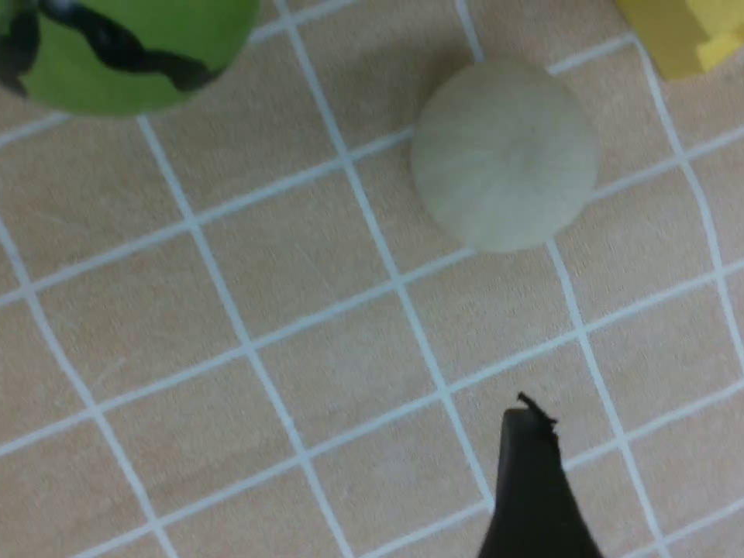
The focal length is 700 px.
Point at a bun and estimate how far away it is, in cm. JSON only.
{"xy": [504, 156], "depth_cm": 20.5}
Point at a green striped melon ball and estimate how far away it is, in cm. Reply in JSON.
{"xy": [91, 46], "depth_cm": 13.4}
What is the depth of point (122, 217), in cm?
19.9
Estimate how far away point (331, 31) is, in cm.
20.0
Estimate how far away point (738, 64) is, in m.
0.22
